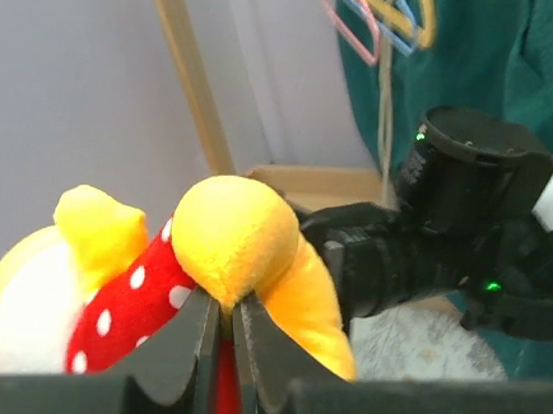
What's the camera depth reading for the point at (49, 277), in meters?
about 0.170 m
Depth reading at the point at (186, 99), in meters?
about 0.808 m
From where this photo was taken, how far away is the point at (347, 228), in meters?
about 0.274 m
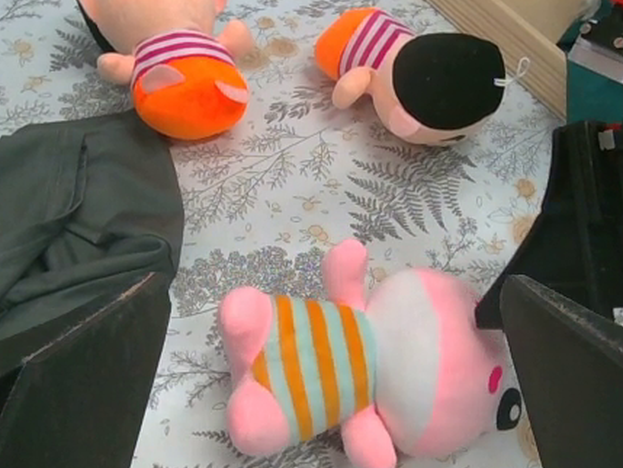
What's the camera depth reading for the point at (356, 310), in meters?
about 0.344 m
Depth reading at the point at (279, 244), in meters?
about 0.439 m
From where this photo was taken, how far away is the point at (449, 374), in meters?
about 0.314 m
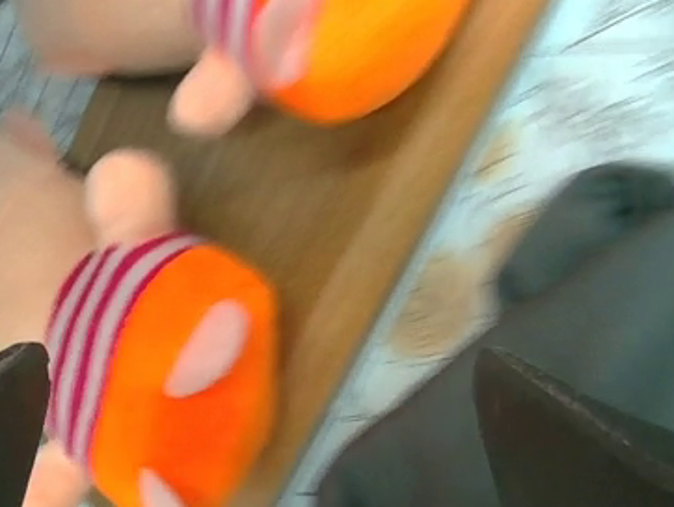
What's the camera depth reading for the point at (363, 185), in meters?
about 0.259 m
Depth reading at the point at (155, 498), in meters?
about 0.210 m
From where this photo was taken, how far away is the point at (660, 433), in meters?
about 0.102 m
